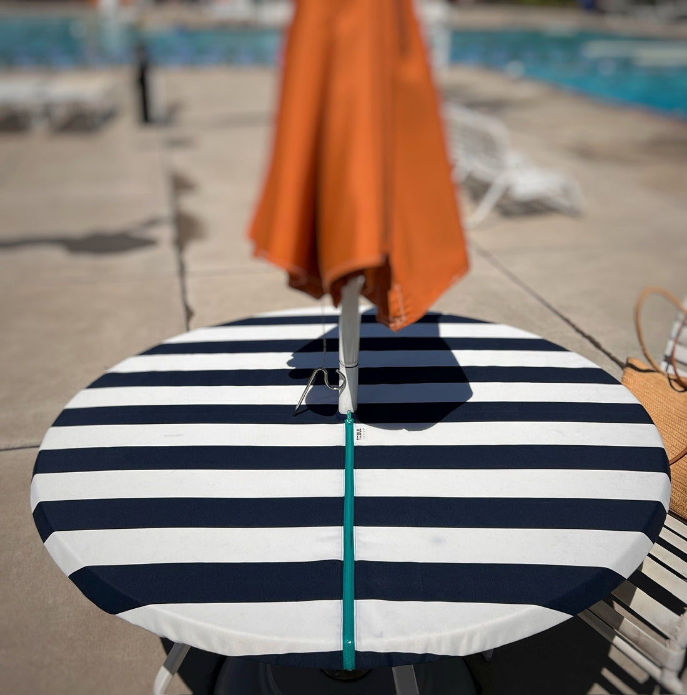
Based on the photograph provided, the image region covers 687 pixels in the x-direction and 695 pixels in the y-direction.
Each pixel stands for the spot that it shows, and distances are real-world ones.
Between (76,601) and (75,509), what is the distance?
101 cm

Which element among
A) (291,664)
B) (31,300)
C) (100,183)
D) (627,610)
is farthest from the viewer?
(100,183)

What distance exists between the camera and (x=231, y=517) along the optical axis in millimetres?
2064

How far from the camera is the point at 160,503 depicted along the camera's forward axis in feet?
6.97

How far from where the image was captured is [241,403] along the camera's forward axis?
267cm

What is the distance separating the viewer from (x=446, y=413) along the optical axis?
257 cm

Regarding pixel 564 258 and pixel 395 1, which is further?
pixel 564 258

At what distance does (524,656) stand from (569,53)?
3943 cm

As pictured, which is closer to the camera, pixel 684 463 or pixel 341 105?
pixel 341 105

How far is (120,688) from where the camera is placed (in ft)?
8.20

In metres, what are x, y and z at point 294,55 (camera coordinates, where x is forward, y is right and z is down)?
(1.74, -0.13, -0.77)

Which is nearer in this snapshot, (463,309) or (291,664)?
(291,664)

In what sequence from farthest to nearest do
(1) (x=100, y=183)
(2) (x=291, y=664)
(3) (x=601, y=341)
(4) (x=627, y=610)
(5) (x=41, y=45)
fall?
(5) (x=41, y=45) > (1) (x=100, y=183) > (3) (x=601, y=341) > (4) (x=627, y=610) > (2) (x=291, y=664)

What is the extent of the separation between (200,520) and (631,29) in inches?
2259

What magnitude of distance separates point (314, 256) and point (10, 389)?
345 centimetres

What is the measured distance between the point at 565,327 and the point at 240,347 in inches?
123

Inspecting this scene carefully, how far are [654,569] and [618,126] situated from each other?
40.6 ft

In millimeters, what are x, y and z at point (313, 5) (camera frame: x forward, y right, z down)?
(1701, -78, -886)

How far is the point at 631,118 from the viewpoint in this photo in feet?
44.9

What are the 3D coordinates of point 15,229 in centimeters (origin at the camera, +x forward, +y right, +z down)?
(768, -383, -138)

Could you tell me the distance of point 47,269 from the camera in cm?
661

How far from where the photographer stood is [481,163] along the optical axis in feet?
27.6

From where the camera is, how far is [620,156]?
10742 mm
